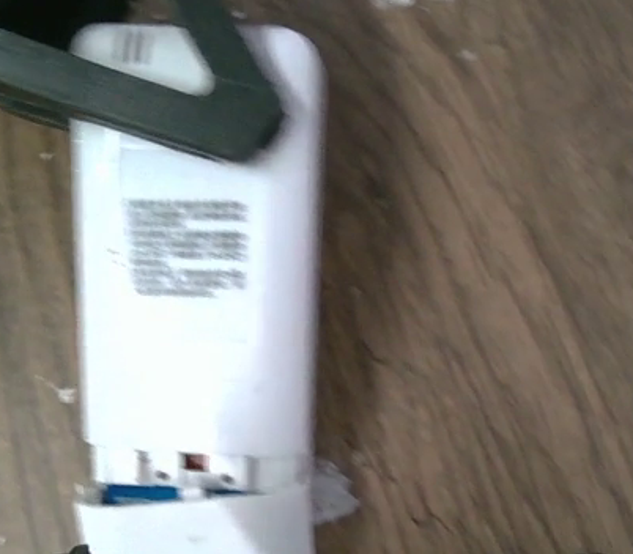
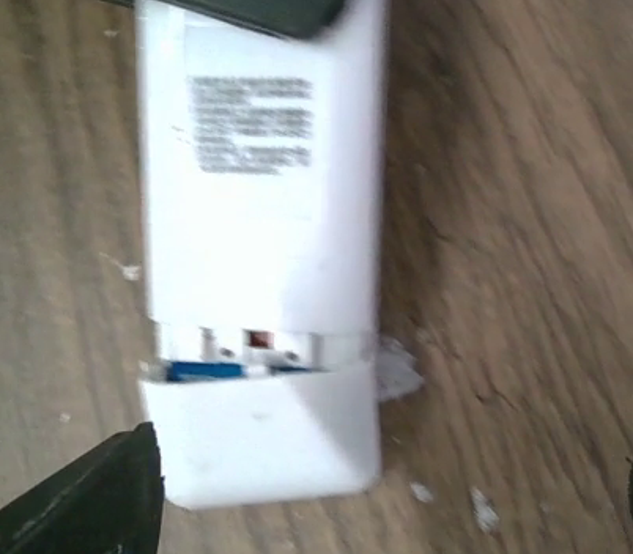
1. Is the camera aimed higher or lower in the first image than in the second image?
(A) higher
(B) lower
(A)
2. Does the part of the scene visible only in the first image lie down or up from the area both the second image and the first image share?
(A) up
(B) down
(A)
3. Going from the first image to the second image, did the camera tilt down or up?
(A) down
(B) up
(A)
